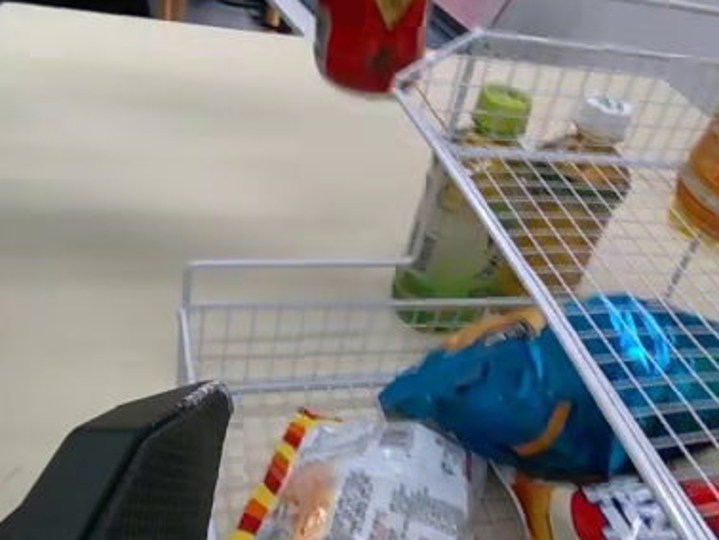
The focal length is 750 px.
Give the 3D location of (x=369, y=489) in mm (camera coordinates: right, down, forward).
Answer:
(4, 89, 295)

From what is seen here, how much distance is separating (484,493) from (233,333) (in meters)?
0.165

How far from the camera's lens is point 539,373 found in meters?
0.288

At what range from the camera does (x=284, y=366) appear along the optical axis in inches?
16.12

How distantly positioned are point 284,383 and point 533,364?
0.156 metres

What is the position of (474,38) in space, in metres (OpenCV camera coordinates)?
(0.049, -0.097, 0.318)

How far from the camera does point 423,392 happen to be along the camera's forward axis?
1.148 feet

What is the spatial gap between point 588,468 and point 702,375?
6.8 cm

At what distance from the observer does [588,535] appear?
271 millimetres

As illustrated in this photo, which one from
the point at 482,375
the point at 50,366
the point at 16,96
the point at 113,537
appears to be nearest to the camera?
the point at 113,537

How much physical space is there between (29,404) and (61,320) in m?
0.060

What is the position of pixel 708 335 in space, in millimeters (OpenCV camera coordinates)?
(163, 30, 331)

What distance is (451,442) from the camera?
334 millimetres

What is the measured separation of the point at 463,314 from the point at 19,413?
23.5cm

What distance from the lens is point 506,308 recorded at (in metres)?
0.432

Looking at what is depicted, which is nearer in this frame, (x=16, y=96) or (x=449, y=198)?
(x=449, y=198)

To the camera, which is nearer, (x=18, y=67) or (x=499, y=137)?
(x=499, y=137)

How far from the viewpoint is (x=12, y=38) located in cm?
66.7

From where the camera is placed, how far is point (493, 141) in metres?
0.398

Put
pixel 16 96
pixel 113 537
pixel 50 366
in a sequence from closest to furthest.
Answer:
pixel 113 537 < pixel 50 366 < pixel 16 96

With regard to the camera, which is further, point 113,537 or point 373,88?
point 373,88

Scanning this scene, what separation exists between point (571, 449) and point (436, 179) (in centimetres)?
15.7

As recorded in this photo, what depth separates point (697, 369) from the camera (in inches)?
12.63
